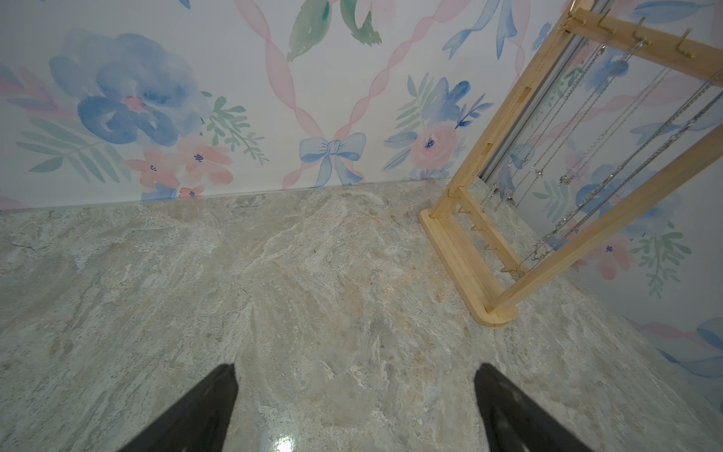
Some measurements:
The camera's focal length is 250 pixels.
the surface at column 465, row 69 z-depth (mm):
513
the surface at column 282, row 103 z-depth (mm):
416
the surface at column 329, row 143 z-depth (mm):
503
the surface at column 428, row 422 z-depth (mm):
297
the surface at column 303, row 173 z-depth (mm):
523
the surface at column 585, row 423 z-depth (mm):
340
